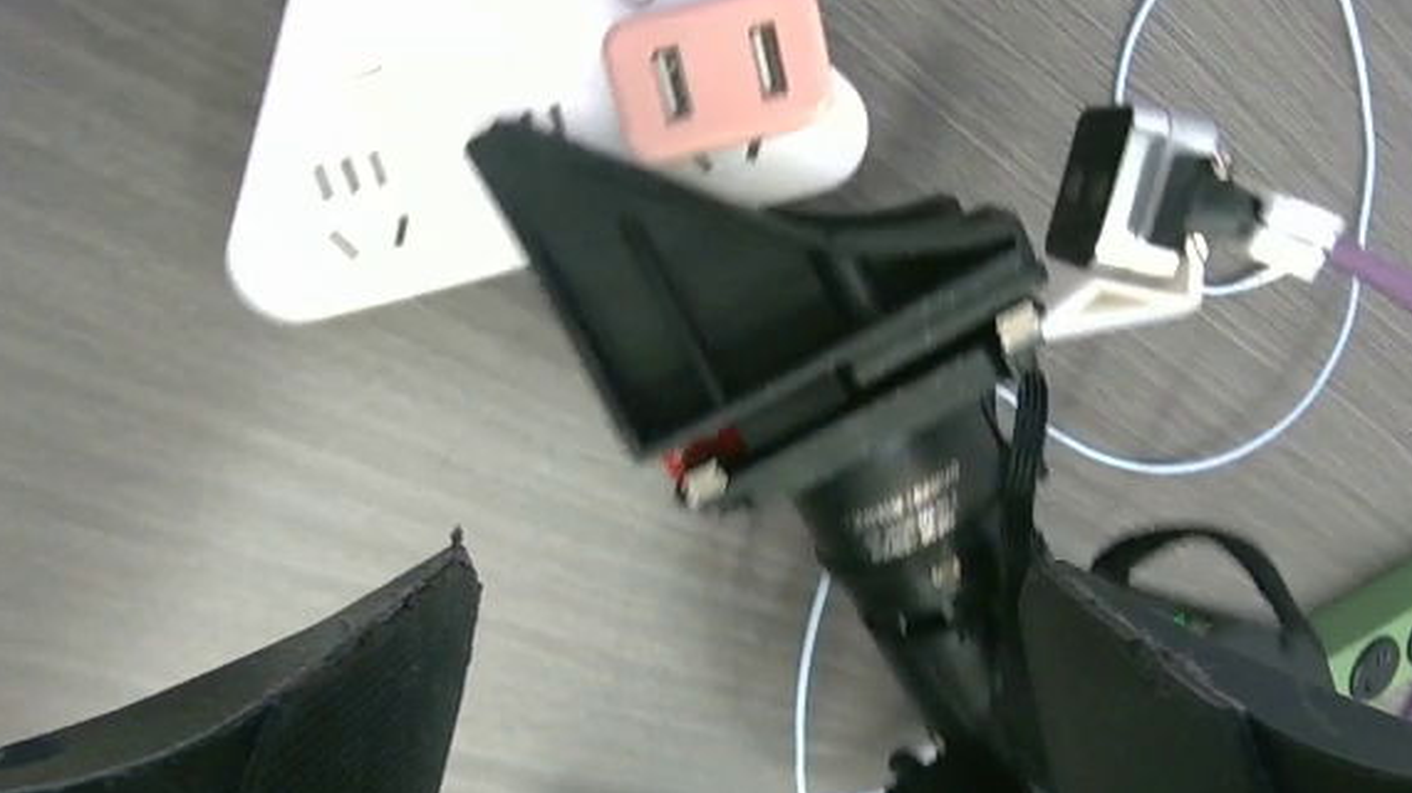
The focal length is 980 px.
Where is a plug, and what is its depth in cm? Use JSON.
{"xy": [732, 70], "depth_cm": 17.3}
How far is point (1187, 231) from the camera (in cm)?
23.3
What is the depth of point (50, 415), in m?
0.237
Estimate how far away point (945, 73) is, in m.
0.319
